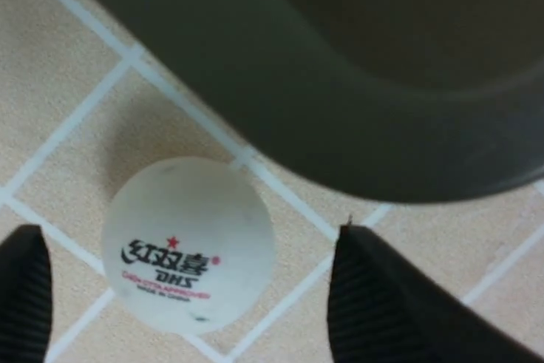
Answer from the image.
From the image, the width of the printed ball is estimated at 3.7 centimeters.
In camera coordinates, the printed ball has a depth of 13.4 centimeters.
